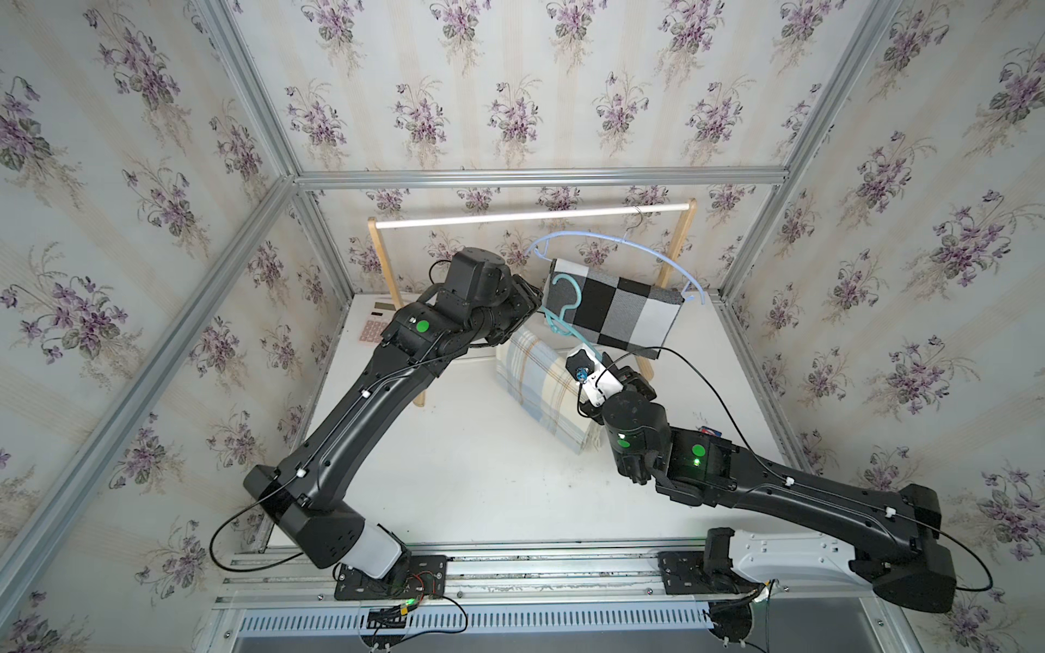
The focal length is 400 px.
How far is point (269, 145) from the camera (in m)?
0.876
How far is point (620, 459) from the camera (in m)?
0.516
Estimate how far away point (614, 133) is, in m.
0.921
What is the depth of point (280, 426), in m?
0.940
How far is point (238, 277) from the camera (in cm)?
75.4
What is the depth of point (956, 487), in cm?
63.7
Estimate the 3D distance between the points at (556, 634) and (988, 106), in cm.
109.1
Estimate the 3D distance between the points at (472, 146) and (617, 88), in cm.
34.3
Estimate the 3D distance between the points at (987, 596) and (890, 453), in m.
0.227
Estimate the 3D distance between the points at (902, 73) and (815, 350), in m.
0.553
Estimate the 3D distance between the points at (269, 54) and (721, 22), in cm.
88.5
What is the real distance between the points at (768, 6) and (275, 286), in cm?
116.8
